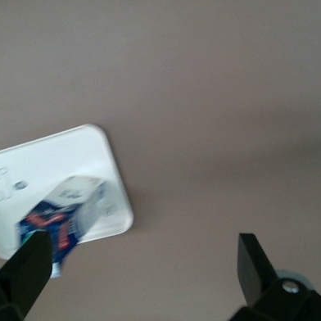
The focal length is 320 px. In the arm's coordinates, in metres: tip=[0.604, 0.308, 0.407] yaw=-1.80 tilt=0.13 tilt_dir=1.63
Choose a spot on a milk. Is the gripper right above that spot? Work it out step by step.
Milk: pixel (57, 218)
Spot straight below the gripper: (189, 124)
Gap right in the picture ≈ -0.175 m
Gap up in the picture ≈ -0.110 m
Picture right, in the arm's axes = (cos(yaw), sin(yaw)) = (cos(-1.80), sin(-1.80)) = (-0.227, -0.974)
Picture up, in the arm's axes = (-sin(yaw), cos(yaw)) = (0.974, -0.227)
Move = gap right · picture right + gap up · picture up = -0.175 · (-0.227, -0.974) + (-0.110) · (0.974, -0.227) = (-0.067, 0.195) m
Target = tip + move = (0.604, 0.308) + (-0.067, 0.195) = (0.537, 0.503) m
Distance to move = √((-0.067)² + 0.195²) = 0.206 m
Lined up (within 0.02 m)? 0.206 ≥ 0.02, so no
